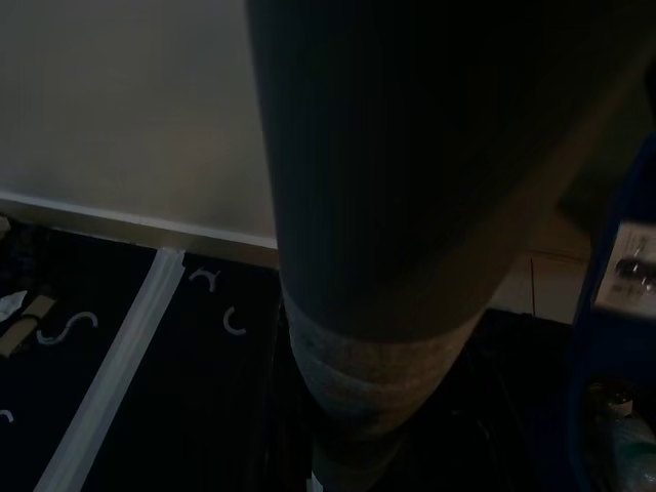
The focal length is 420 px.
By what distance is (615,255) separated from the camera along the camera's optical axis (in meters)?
0.426

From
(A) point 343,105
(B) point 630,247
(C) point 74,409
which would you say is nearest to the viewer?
(A) point 343,105

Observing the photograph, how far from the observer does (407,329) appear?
2.37 inches

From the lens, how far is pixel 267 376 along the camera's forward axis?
6.1cm

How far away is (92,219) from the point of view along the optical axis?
0.861 meters

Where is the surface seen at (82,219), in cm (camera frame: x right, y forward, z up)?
(-52.4, 86.8, 4.6)

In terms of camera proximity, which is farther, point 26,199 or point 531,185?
point 26,199

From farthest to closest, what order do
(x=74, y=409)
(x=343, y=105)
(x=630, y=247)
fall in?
(x=74, y=409) > (x=630, y=247) > (x=343, y=105)

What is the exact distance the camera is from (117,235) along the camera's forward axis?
0.881 m

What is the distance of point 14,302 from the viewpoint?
2.717ft

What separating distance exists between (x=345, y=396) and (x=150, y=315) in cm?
83.9

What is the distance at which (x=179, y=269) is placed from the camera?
0.855 metres

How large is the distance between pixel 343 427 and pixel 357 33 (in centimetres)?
5.7

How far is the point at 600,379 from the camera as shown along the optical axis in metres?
0.540

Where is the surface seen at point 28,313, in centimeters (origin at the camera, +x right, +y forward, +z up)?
(-60.3, 81.8, -14.2)

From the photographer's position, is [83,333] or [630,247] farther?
[83,333]

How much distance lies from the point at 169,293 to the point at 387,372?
33.23 inches

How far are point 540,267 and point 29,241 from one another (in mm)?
1050

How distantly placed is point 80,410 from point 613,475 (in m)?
0.796

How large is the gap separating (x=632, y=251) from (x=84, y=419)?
0.846m

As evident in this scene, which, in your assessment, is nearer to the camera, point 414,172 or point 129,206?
point 414,172

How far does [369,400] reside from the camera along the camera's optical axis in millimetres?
62

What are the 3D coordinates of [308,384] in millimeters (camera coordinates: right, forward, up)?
(-4, 63, -22)
